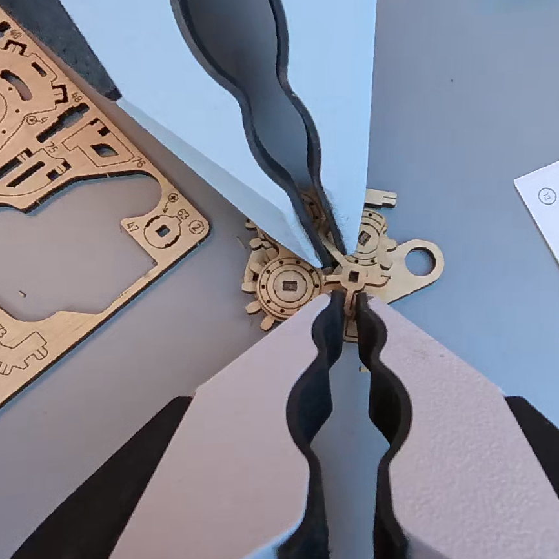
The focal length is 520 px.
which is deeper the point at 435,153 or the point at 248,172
the point at 435,153
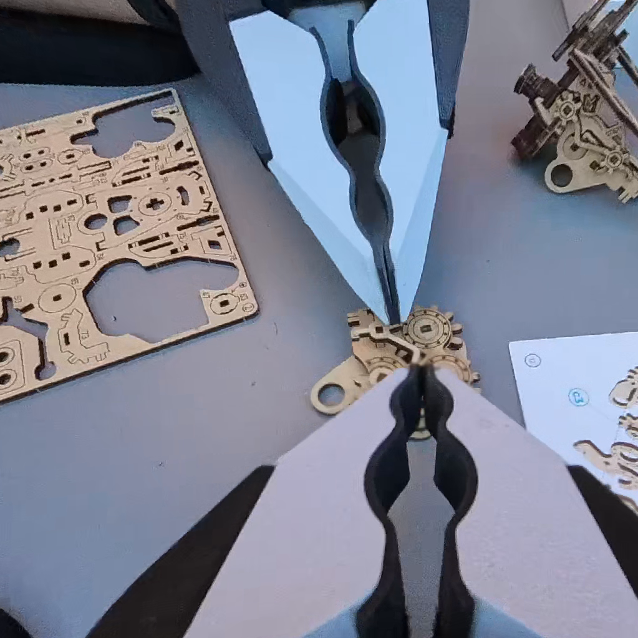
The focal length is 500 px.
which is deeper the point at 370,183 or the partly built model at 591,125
the point at 370,183
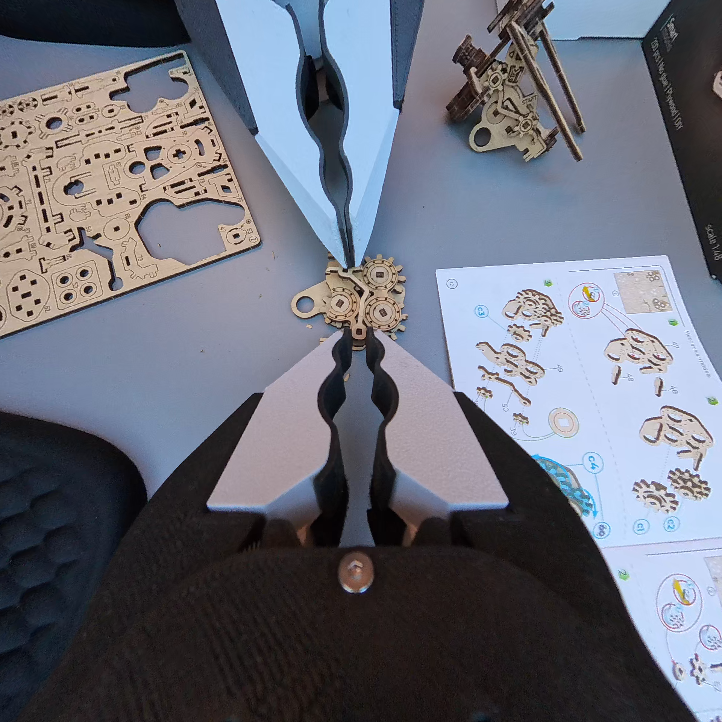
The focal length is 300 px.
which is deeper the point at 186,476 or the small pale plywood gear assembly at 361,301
the small pale plywood gear assembly at 361,301
